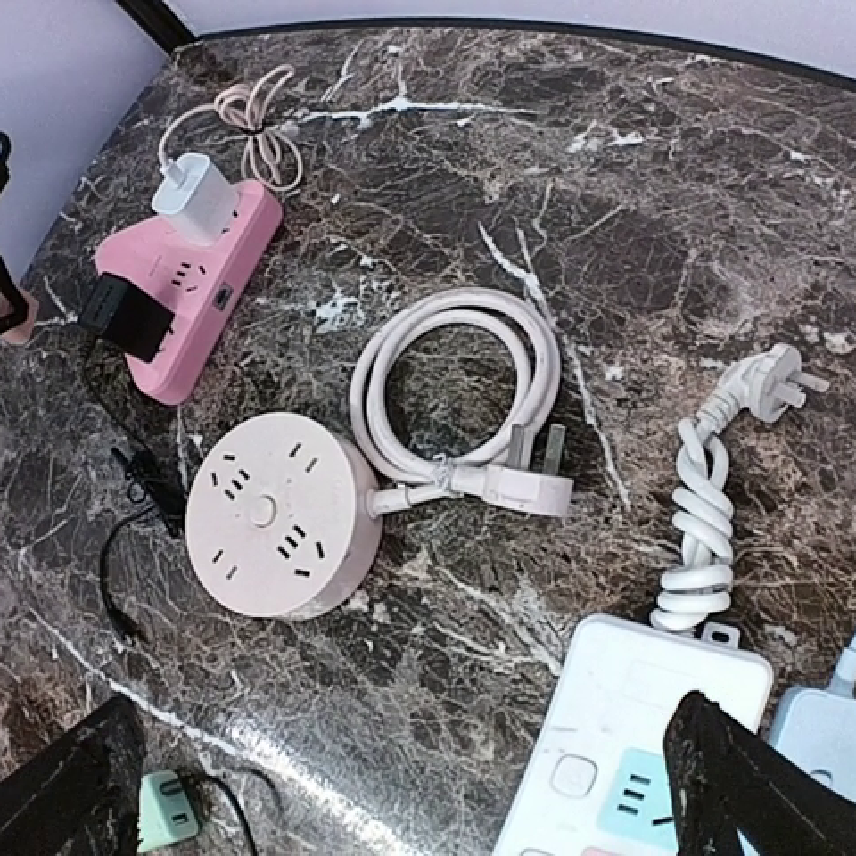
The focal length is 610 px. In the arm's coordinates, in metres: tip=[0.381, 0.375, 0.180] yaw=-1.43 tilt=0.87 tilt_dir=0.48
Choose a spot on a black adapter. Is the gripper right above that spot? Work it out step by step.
Black adapter: at (120, 312)
Going straight down, the gripper lands at: (552, 678)
Gap right in the image ≈ -0.201 m
Gap up in the image ≈ 0.182 m
Image right, in the arm's axes = (cos(yaw), sin(yaw)) = (cos(-1.43), sin(-1.43)) = (0.140, -0.990)
Image up, in the arm's axes = (-sin(yaw), cos(yaw)) = (0.990, 0.140)
Move = gap right × image right + gap up × image up = -0.201 × (0.140, -0.990) + 0.182 × (0.990, 0.140) = (0.152, 0.224) m
Target = tip + move = (0.381, 0.375) + (0.152, 0.224) = (0.533, 0.599) m
Length of the move = √(0.152² + 0.224²) = 0.271 m
Lined up (within 0.02 m)? 0.271 ≥ 0.02, so no
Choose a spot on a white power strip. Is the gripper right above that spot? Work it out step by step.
White power strip: at (591, 798)
Going straight down, the gripper lands at: (552, 678)
Gap right in the image ≈ 0.019 m
Gap up in the image ≈ -0.046 m
Image right, in the arm's axes = (cos(yaw), sin(yaw)) = (cos(-1.43), sin(-1.43)) = (0.140, -0.990)
Image up, in the arm's axes = (-sin(yaw), cos(yaw)) = (0.990, 0.140)
Move = gap right × image right + gap up × image up = 0.019 × (0.140, -0.990) + (-0.046) × (0.990, 0.140) = (-0.043, -0.025) m
Target = tip + move = (0.381, 0.375) + (-0.043, -0.025) = (0.338, 0.350) m
Length of the move = √((-0.043)² + (-0.025)²) = 0.050 m
Lined up (within 0.02 m)? 0.050 ≥ 0.02, so no
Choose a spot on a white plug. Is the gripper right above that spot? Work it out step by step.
White plug: at (195, 197)
Going straight down, the gripper lands at: (552, 678)
Gap right in the image ≈ -0.164 m
Gap up in the image ≈ 0.253 m
Image right, in the arm's axes = (cos(yaw), sin(yaw)) = (cos(-1.43), sin(-1.43)) = (0.140, -0.990)
Image up, in the arm's axes = (-sin(yaw), cos(yaw)) = (0.990, 0.140)
Move = gap right × image right + gap up × image up = -0.164 × (0.140, -0.990) + 0.253 × (0.990, 0.140) = (0.228, 0.198) m
Target = tip + move = (0.381, 0.375) + (0.228, 0.198) = (0.609, 0.573) m
Length of the move = √(0.228² + 0.198²) = 0.302 m
Lined up (within 0.02 m)? 0.302 ≥ 0.02, so no
